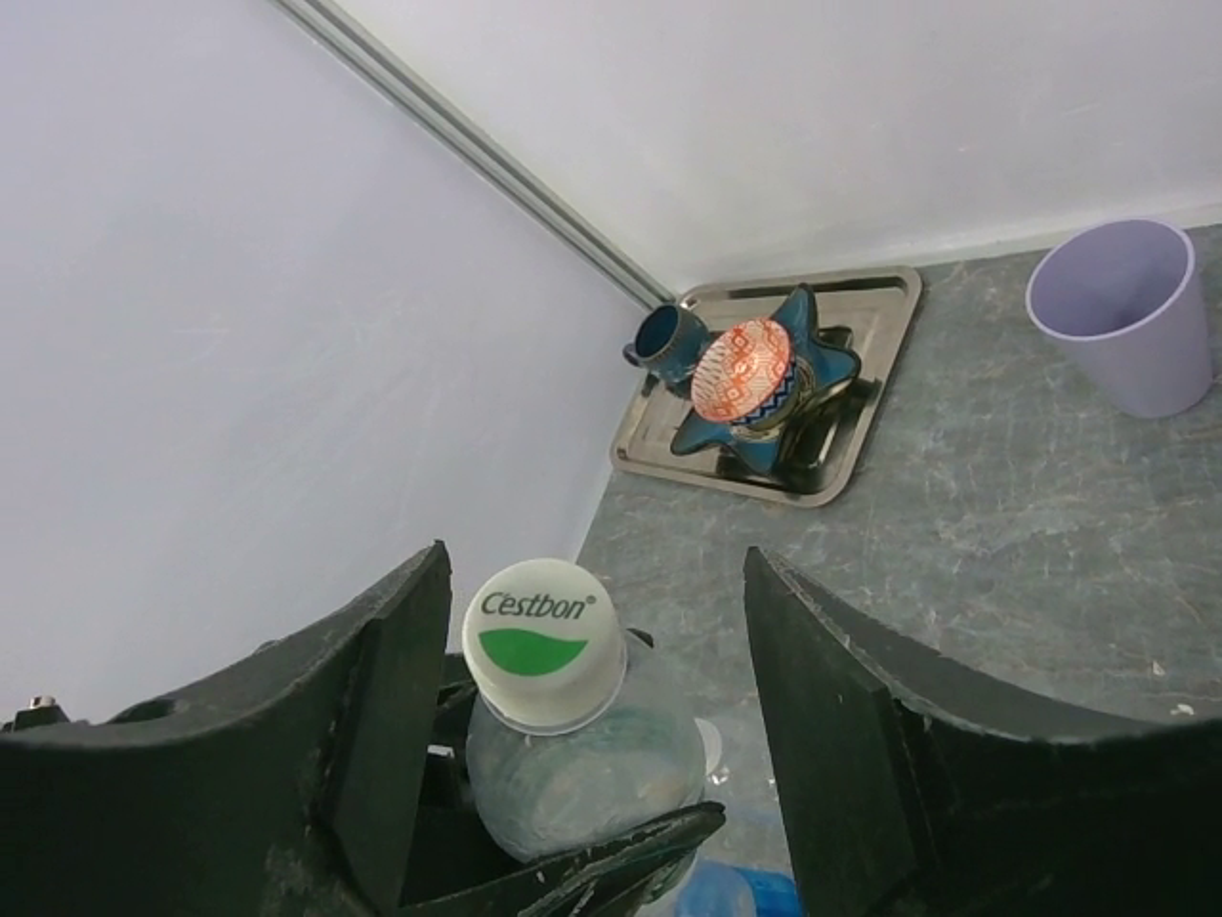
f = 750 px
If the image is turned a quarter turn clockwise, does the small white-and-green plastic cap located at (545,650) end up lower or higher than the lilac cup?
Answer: higher
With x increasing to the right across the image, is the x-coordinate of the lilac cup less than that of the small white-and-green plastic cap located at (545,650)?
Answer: no
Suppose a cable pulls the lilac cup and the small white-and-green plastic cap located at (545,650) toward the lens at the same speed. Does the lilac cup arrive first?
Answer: no
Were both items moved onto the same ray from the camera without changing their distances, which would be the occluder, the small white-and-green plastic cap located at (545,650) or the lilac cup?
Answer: the small white-and-green plastic cap
